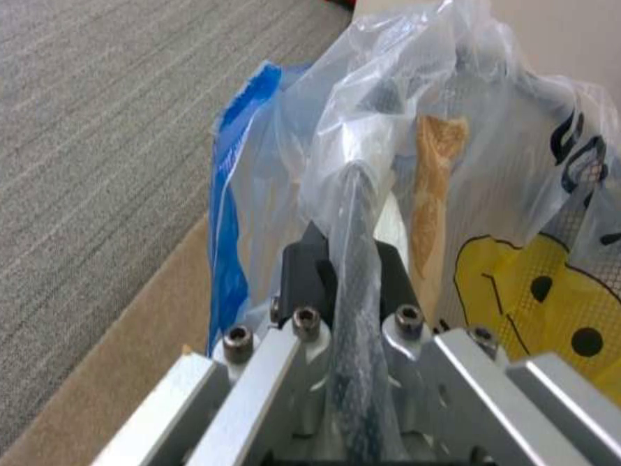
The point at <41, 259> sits 525mm from the camera.
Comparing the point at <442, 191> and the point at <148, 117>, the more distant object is the point at <148, 117>.
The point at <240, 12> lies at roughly 970mm from the camera.
